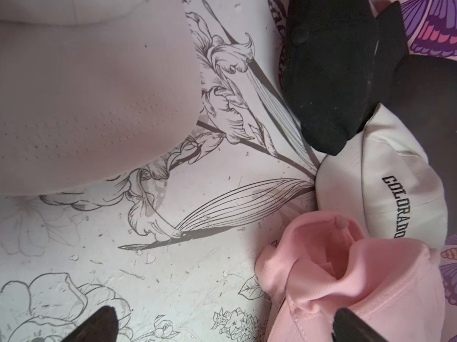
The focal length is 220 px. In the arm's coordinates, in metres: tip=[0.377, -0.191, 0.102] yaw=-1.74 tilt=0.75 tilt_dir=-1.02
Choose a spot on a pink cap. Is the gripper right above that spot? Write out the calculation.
Pink cap: at (385, 289)
Where the gripper would land: (157, 264)
Error right in the image: about 0.135 m
Error up in the image: about -0.016 m
Image right, in the arm's axes = (cos(yaw), sin(yaw)) = (cos(-1.74), sin(-1.74)) = (-0.168, -0.986)
Image up, in the arm's axes = (-sin(yaw), cos(yaw)) = (0.986, -0.168)
Move = error right * image right + error up * image up = 0.135 * (-0.168, -0.986) + (-0.016) * (0.986, -0.168) = (-0.038, -0.130) m
Target = tip + move = (0.377, -0.191) + (-0.038, -0.130) = (0.339, -0.321) m
Length of the move = sqrt((-0.038)^2 + (-0.130)^2) = 0.135 m
Lined up (within 0.02 m)? 0.135 >= 0.02, so no
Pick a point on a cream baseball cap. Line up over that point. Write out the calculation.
Cream baseball cap: at (379, 183)
Where the gripper would land: (157, 264)
Error right in the image: about 0.279 m
Error up in the image: about 0.062 m
Image right, in the arm's axes = (cos(yaw), sin(yaw)) = (cos(-1.74), sin(-1.74)) = (-0.168, -0.986)
Image up, in the arm's axes = (-sin(yaw), cos(yaw)) = (0.986, -0.168)
Move = error right * image right + error up * image up = 0.279 * (-0.168, -0.986) + 0.062 * (0.986, -0.168) = (0.014, -0.286) m
Target = tip + move = (0.377, -0.191) + (0.014, -0.286) = (0.391, -0.477) m
Length of the move = sqrt(0.014^2 + (-0.286)^2) = 0.286 m
Lined up before moving (within 0.02 m)? 0.286 >= 0.02, so no
